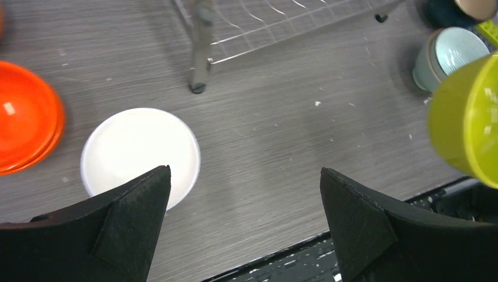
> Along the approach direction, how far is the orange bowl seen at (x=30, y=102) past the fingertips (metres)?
roughly 0.125 metres
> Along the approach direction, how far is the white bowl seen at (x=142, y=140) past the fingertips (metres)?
roughly 0.097 metres
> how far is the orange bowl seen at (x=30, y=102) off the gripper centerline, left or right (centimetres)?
23.4 centimetres left
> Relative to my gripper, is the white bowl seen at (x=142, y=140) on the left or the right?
left
